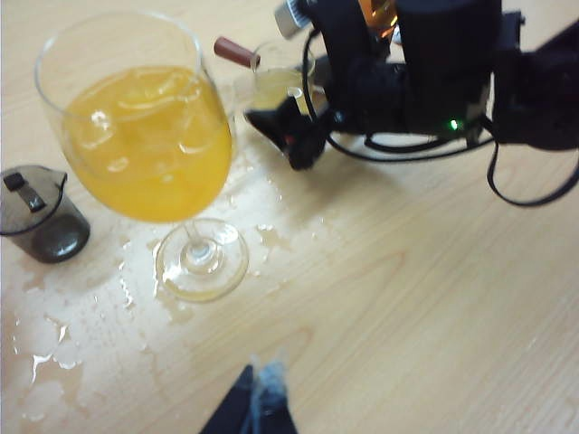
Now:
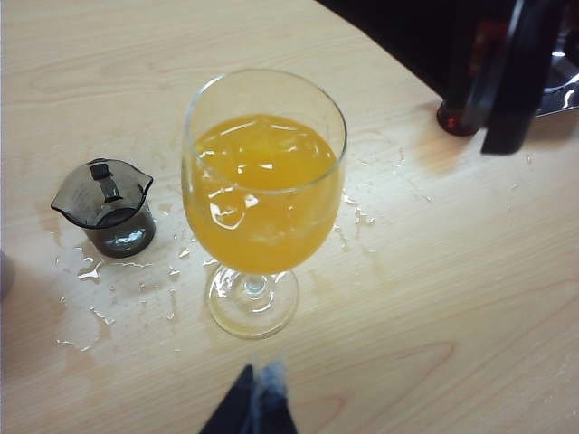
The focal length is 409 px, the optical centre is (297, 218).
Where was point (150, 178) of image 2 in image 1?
[64, 174]
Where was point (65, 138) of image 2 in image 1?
out of view
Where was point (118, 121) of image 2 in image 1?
[28, 135]
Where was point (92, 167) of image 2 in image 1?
[5, 179]
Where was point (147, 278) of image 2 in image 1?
[94, 274]
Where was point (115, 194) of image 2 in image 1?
[39, 203]
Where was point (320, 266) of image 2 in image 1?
[262, 218]
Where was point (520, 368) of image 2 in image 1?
[468, 257]
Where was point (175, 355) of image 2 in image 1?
[140, 336]
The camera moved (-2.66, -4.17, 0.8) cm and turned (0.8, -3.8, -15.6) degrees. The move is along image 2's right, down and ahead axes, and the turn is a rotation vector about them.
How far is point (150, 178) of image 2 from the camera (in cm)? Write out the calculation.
Same point in image 1: (64, 174)
Lens distortion: small
Corrected for the turn = (64, 174) rotated by (-0.8, 3.8, 15.6) degrees = (118, 126)
Disparity in y = 126 − 178 = -52 px
Pixels from centre = 126 − 218 = -92 px
Depth = (focal length × move down − pixels from centre × move ahead) / disparity = (409 × (-4.17) − (-92) × 0.8) / (-52) = (-1705.53 − (-73.6)) / (-52) = -1631.93 / (-52) = 31.4 cm
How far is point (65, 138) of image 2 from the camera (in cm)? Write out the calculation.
Same point in image 1: out of view, so can't triangulate
Depth ≈ 38.5 cm
